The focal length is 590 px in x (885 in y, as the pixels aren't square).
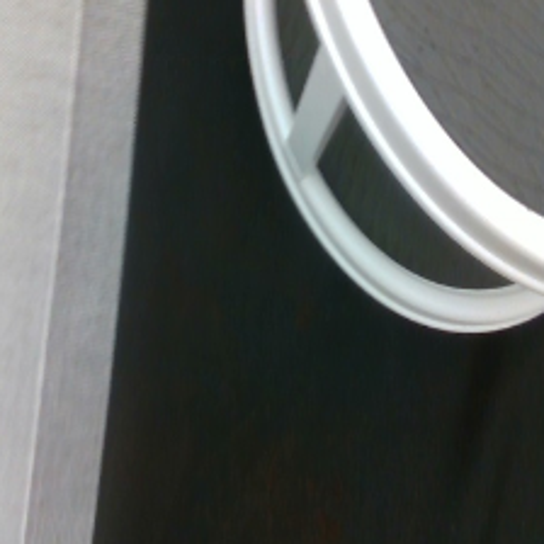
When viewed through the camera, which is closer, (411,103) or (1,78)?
(411,103)

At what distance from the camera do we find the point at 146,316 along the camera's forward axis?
39.7 centimetres

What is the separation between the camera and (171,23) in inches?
16.38

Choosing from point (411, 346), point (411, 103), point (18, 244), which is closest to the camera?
point (411, 103)

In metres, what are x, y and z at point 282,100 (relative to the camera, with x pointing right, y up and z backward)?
(0.001, 0.073, -0.378)

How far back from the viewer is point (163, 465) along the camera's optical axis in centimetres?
39.1

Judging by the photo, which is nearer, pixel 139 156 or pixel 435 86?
pixel 435 86

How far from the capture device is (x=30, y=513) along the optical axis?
38.0 cm

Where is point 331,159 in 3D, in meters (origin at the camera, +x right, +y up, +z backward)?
(0.034, 0.051, -0.399)

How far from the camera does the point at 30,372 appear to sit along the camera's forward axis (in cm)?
38.6

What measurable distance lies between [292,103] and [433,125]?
14.8 cm

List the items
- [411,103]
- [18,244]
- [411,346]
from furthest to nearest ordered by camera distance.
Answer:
[411,346], [18,244], [411,103]

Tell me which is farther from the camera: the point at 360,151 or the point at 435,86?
the point at 360,151

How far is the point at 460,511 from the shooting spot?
41.4cm

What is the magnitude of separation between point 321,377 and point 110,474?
14.5 cm

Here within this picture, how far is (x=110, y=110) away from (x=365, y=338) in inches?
8.00

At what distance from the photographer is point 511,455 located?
423 mm

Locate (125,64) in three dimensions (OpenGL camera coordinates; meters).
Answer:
(-0.106, 0.095, -0.410)

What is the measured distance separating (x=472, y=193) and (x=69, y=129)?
0.272m

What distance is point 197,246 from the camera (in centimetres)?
40.5

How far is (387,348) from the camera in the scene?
41.6 cm

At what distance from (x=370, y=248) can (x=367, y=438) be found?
0.087 meters

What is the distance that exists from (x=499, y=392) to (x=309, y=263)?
0.148 meters
